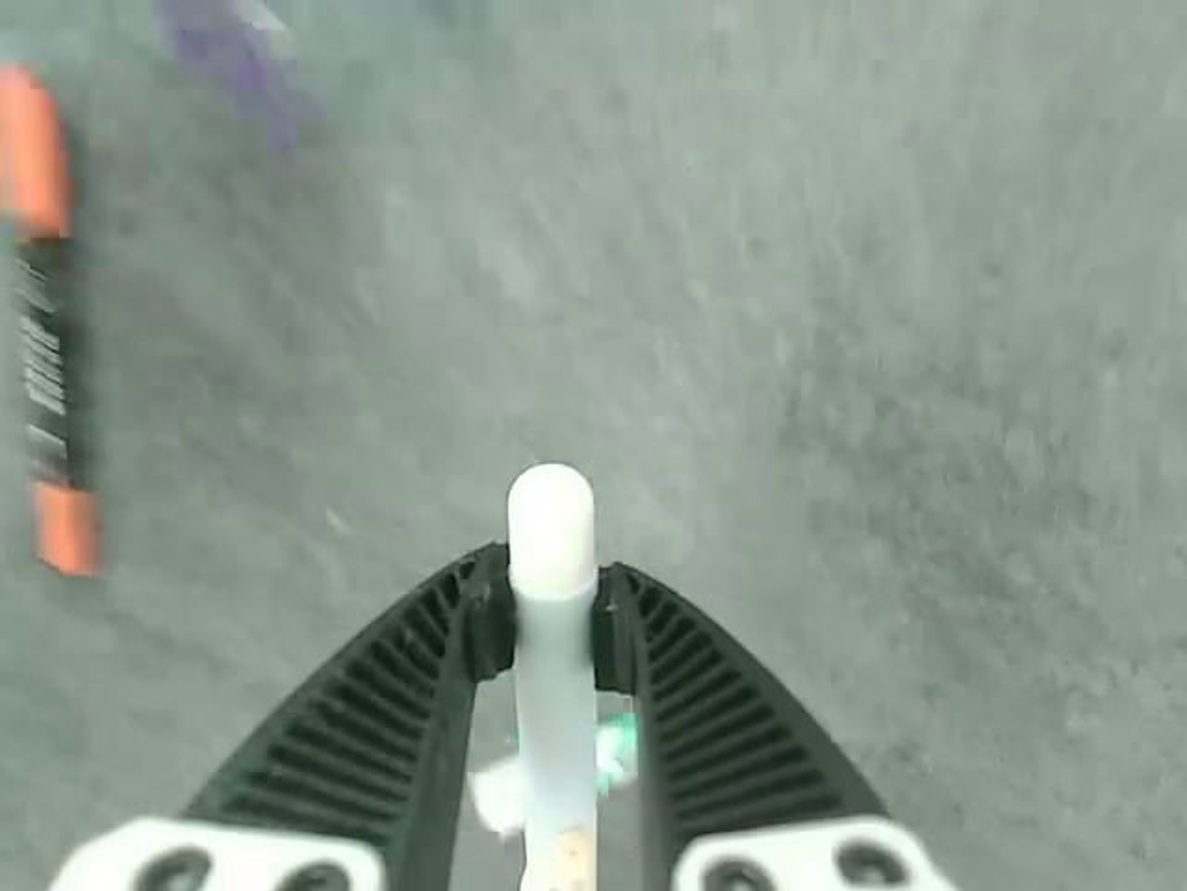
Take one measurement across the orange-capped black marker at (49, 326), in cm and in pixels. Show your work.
Actual size ~ 14.6 cm
Opposite edges: (24, 70), (74, 574)
Apparent size = sqrt((74 - 24)**2 + (574 - 70)**2) = 506 px
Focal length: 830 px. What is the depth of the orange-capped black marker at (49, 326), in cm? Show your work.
Distance = focal length * actual size / apparent size = 830 * 14.6 / 506 = 23.9 cm
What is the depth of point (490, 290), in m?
0.271
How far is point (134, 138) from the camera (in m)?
0.250
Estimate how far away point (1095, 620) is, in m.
0.315
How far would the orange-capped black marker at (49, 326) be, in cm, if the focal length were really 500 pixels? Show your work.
Distance = focal length * actual size / apparent size = 500 * 14.6 / 506 = 14.4 cm
